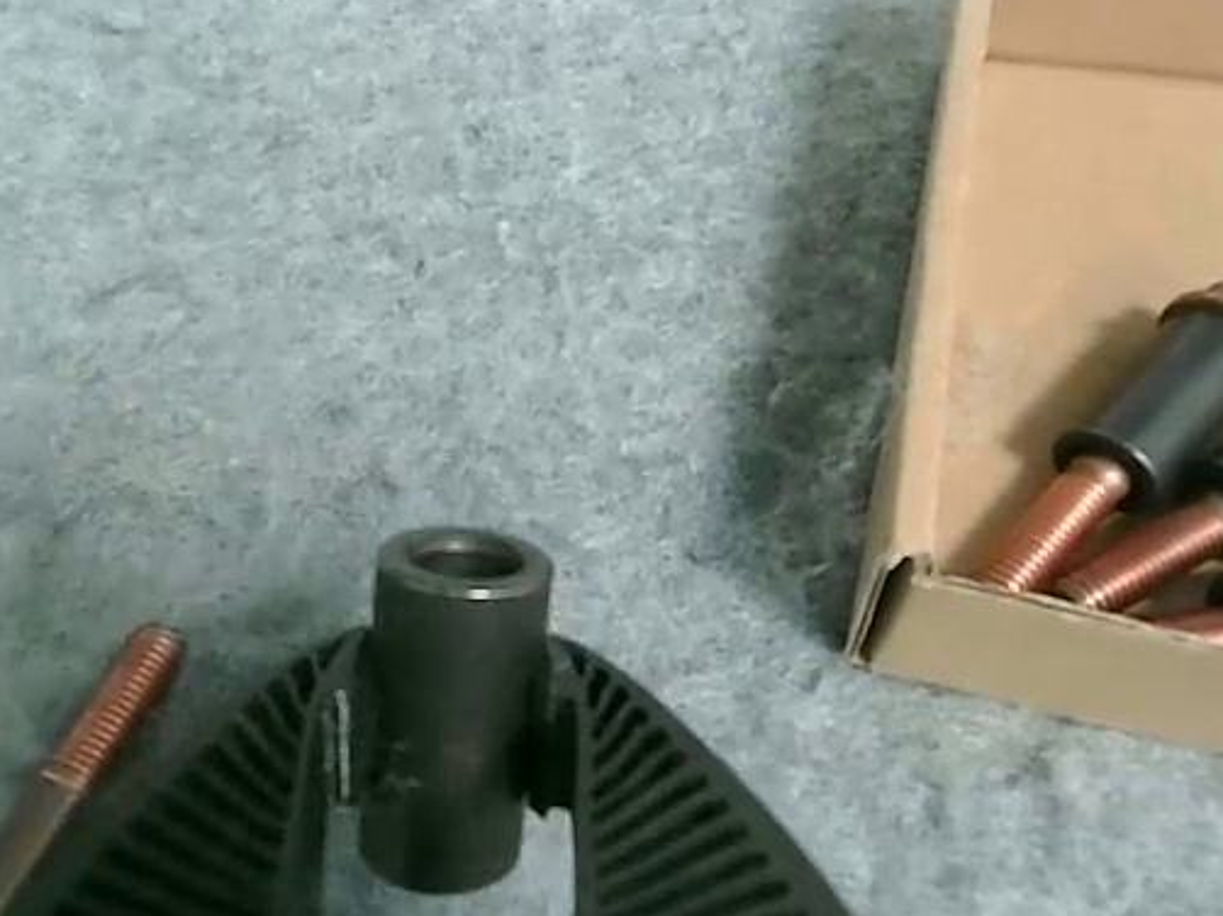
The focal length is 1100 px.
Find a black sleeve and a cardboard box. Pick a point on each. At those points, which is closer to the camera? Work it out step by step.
Black sleeve: pixel (461, 690), depth ~ 11.9 cm
Cardboard box: pixel (1092, 188), depth ~ 21.3 cm
Depths: 11.9 < 21.3
Closer to the camera: black sleeve
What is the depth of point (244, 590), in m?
0.19
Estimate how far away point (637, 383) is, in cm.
20.1
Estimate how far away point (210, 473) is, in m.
0.20
